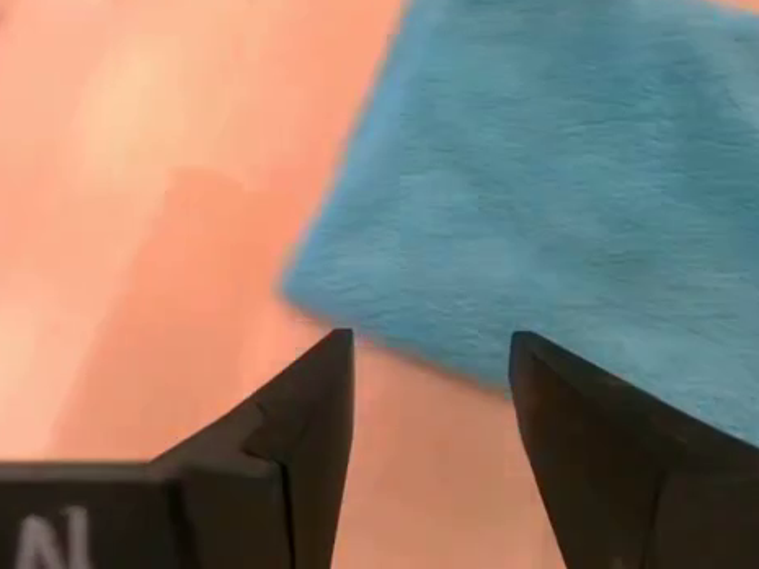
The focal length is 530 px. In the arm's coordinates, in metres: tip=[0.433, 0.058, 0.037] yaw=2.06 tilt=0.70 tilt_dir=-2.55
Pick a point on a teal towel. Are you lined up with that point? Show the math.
Teal towel: pixel (614, 191)
Where the gripper would land if lowered vertically: (424, 391)
Offset right in the image: about 0.059 m
Offset up in the image: about 0.057 m
Image right, in the arm's axes = (cos(yaw), sin(yaw)) = (cos(2.06), sin(2.06)) = (-0.470, 0.883)
Image up, in the arm's axes = (-sin(yaw), cos(yaw)) = (-0.883, -0.470)
Move = offset right * image right + offset up * image up = 0.059 * (-0.470, 0.883) + 0.057 * (-0.883, -0.470) = (-0.078, 0.025) m
New position = tip + move = (0.433, 0.058) + (-0.078, 0.025) = (0.355, 0.083) m
Length of the move = sqrt((-0.078)^2 + 0.025^2) = 0.082 m
Lined up (within 0.02 m)? 0.082 >= 0.02, so no
